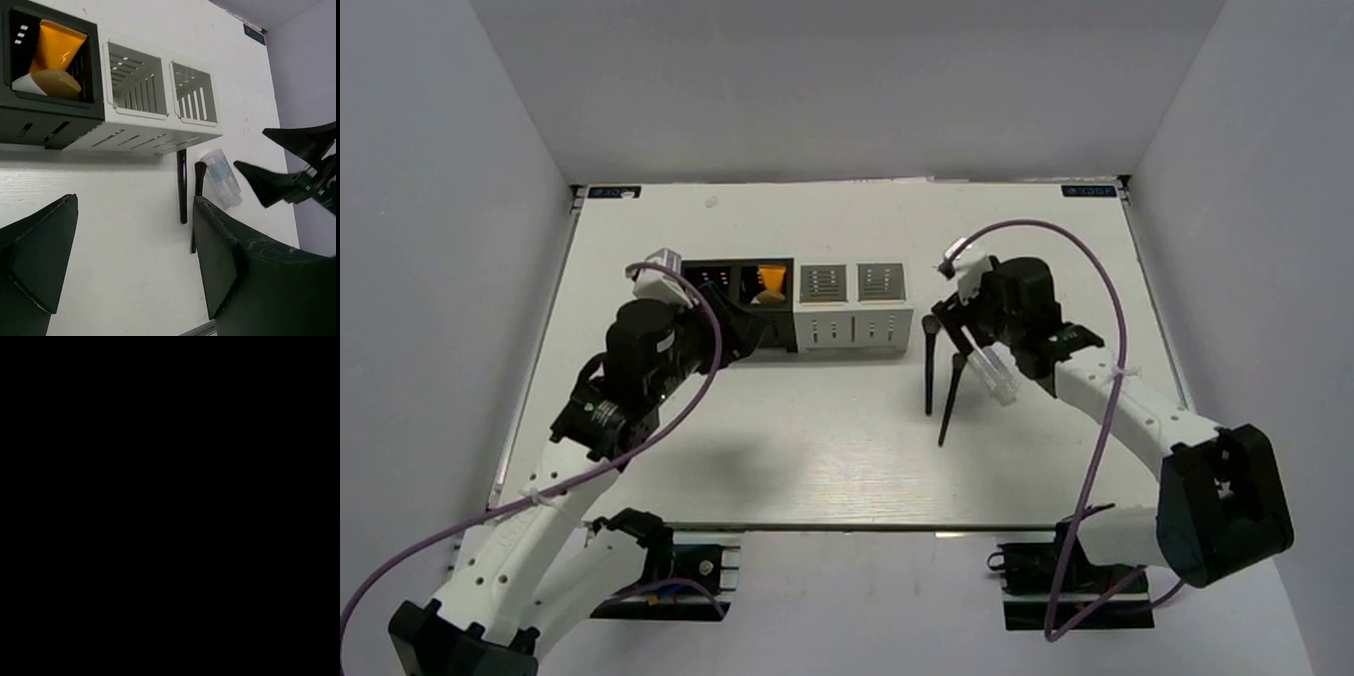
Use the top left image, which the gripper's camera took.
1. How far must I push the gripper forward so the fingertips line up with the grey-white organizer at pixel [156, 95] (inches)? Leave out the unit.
8.2
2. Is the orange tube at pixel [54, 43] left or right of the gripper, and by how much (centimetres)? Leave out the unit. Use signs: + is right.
-8.3
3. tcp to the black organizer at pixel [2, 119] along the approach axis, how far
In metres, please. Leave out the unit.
0.105
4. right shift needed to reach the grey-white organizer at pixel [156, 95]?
yes
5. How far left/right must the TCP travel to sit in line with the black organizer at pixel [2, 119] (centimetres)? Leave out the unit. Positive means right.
-12.0
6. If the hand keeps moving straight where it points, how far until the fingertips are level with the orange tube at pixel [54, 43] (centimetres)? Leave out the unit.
18.2
